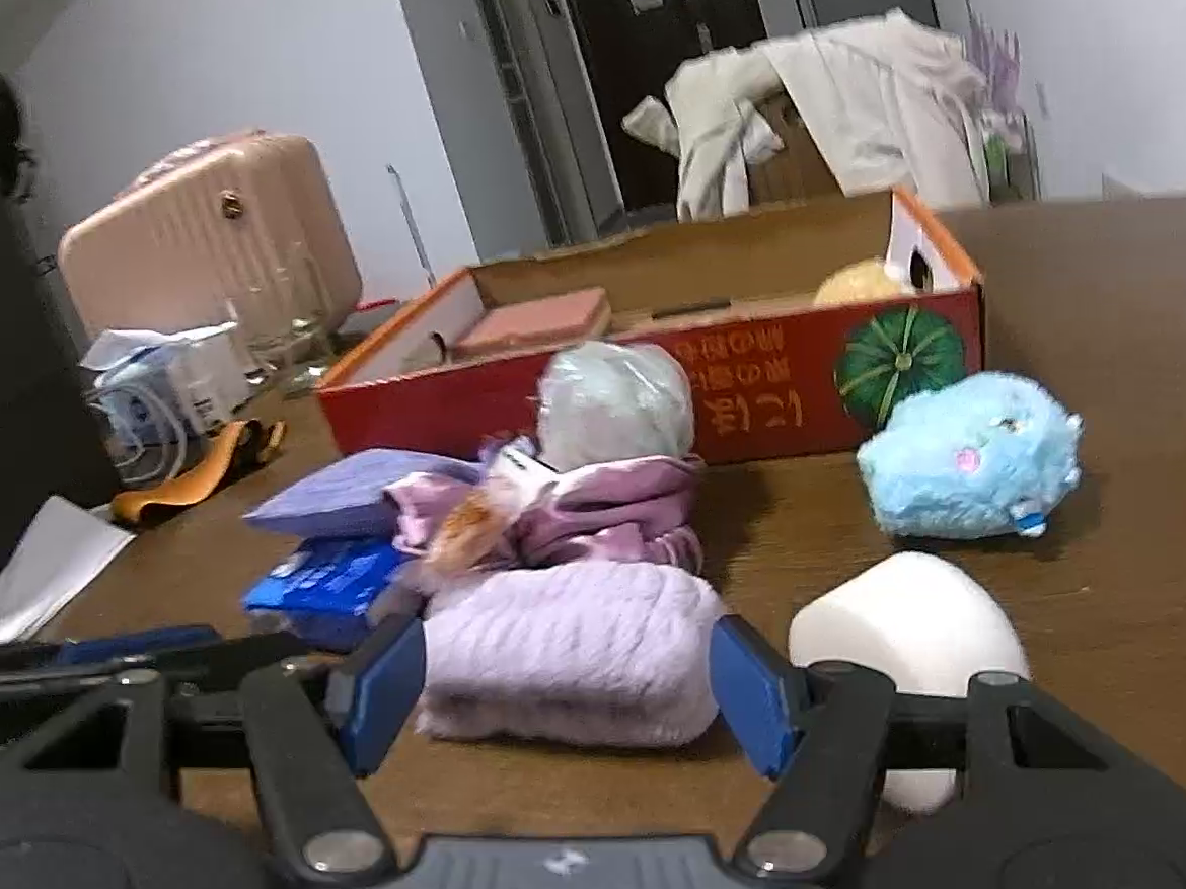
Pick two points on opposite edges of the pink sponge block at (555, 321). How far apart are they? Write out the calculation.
Physical size ≈ 11.1 cm
Edges: (457, 341), (611, 310)
Size in the image = √((611 − 457)² + (341 − 310)²) = 157 px
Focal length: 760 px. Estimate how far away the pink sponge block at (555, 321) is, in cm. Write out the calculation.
Distance from the camera = focal length × physical size ÷ size in the image = 760 × 11.1 ÷ 157 = 53.7 cm
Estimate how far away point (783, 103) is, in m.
1.09
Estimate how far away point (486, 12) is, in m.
3.32
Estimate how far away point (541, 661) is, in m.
0.20
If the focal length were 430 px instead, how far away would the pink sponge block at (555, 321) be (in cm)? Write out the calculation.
Distance from the camera = focal length × physical size ÷ size in the image = 430 × 11.1 ÷ 157 = 30.4 cm
